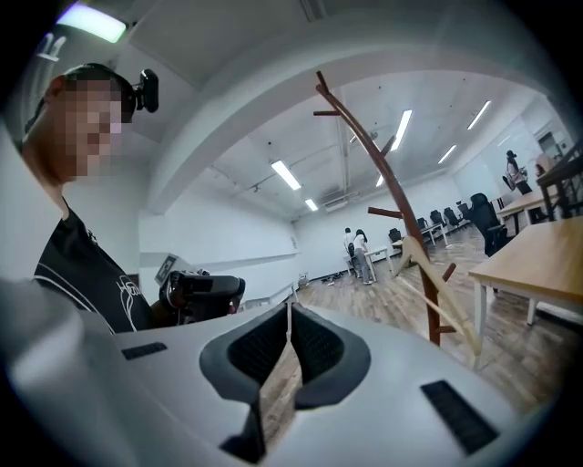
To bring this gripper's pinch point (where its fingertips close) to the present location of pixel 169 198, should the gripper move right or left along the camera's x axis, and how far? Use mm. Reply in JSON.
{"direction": "left", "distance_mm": 1338}

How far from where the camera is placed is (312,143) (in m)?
2.634

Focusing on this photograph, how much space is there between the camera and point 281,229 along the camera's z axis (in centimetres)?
506.3

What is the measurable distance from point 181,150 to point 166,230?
1.067 meters

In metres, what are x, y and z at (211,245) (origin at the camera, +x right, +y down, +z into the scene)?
(-1.337, 0.177, 2.132)

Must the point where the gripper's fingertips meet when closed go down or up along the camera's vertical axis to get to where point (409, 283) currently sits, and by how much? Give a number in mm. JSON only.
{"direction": "down", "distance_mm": 866}

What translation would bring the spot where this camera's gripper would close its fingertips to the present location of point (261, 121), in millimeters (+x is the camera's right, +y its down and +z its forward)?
(-206, -881, 720)

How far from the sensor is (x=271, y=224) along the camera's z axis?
4.477 m

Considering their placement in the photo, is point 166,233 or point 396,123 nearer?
point 166,233

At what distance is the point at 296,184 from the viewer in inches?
120.79

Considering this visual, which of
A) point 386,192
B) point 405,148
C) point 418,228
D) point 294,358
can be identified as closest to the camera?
point 418,228

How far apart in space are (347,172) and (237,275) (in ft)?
14.071

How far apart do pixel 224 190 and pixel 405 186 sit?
677.7 cm

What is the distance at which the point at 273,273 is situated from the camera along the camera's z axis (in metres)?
3.711

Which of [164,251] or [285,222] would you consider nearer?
[164,251]

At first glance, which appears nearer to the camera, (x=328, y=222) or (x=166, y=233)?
(x=166, y=233)

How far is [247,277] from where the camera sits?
8.945 feet

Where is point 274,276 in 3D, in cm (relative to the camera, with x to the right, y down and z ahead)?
(-45.8, 115.0, 370.9)

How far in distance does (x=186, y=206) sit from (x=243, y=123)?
169.7 cm

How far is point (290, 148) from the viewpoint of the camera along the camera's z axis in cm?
260.7

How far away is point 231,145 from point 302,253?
5253mm

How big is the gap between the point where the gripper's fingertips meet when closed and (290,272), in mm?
4728

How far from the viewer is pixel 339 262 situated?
17.539ft

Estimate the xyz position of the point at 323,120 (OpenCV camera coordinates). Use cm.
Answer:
(62.0, -217.4, 213.7)

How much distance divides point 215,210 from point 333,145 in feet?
9.713

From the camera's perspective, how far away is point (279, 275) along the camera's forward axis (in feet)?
12.980

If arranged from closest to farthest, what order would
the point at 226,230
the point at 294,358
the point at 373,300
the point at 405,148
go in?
the point at 294,358 → the point at 373,300 → the point at 226,230 → the point at 405,148
